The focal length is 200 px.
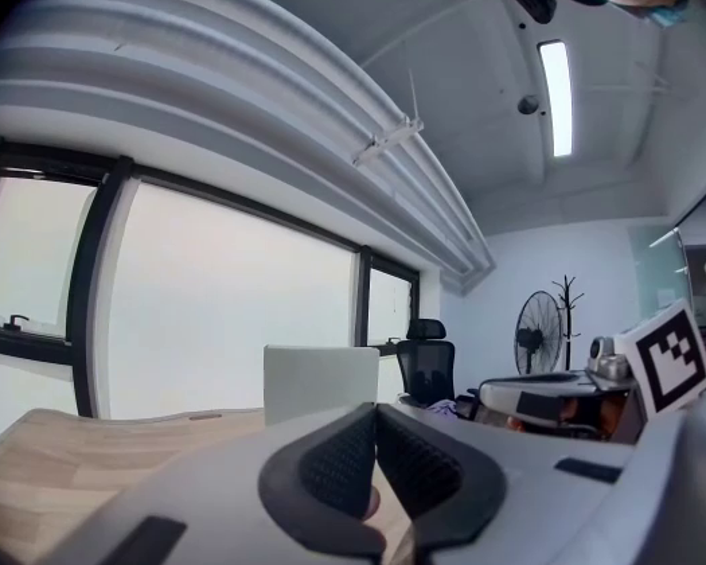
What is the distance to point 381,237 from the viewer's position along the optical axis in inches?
61.97

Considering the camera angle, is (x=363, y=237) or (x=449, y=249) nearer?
(x=363, y=237)

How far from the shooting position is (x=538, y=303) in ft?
4.36

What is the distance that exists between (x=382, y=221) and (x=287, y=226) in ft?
2.33

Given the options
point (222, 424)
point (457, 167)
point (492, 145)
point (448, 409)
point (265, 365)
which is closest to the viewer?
point (265, 365)

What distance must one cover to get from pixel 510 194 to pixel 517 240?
0.83m

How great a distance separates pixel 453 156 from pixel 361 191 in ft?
6.31

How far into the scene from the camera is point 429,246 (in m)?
2.08

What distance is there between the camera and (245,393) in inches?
39.97

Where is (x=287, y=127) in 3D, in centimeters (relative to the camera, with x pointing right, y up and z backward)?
(-35.0, 80.3, -91.2)

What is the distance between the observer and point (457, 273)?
2.79 metres

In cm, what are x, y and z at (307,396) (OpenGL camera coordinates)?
(-9.6, -22.6, -36.9)

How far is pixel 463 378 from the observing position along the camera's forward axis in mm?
2515

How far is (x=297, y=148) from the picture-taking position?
41.34 inches

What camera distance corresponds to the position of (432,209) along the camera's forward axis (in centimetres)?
148.6

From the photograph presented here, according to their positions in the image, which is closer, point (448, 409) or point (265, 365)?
point (265, 365)

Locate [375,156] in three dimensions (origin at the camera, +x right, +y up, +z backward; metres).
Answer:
(0.113, 0.690, -1.025)

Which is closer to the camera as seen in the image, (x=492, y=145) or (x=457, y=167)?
(x=492, y=145)

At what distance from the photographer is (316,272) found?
1.50m

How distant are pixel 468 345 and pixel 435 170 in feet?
8.20

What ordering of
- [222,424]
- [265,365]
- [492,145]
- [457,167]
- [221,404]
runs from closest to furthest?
[265,365] → [222,424] → [221,404] → [492,145] → [457,167]

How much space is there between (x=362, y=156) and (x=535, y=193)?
3.07 meters

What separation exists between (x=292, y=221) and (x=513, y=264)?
9.404 feet
